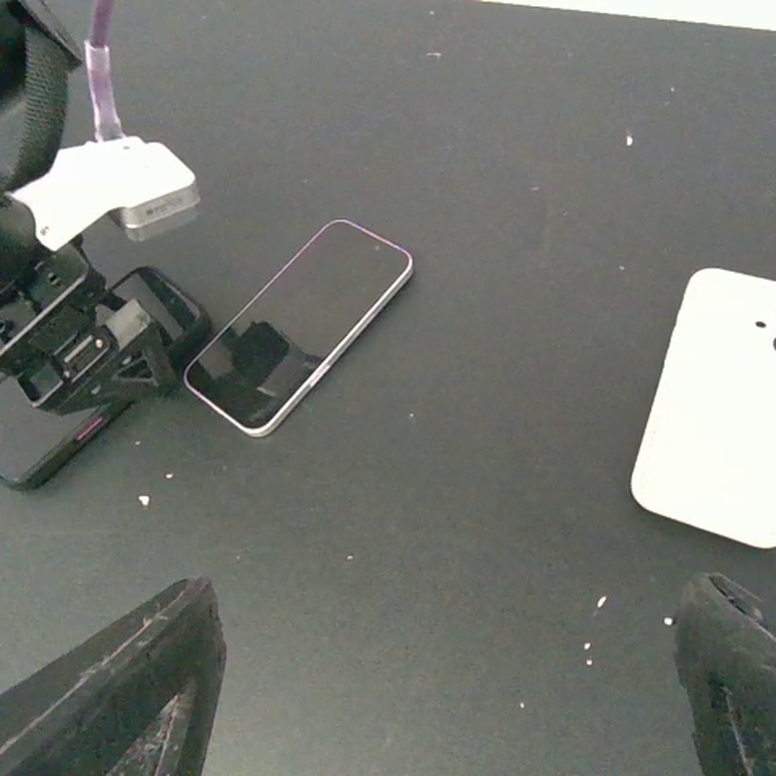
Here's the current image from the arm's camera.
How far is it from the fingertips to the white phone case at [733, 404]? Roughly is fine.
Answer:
Around 0.28 m, I'd say.
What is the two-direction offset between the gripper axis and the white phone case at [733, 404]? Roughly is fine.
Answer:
Shift 0.15 m to the right and 0.08 m down.
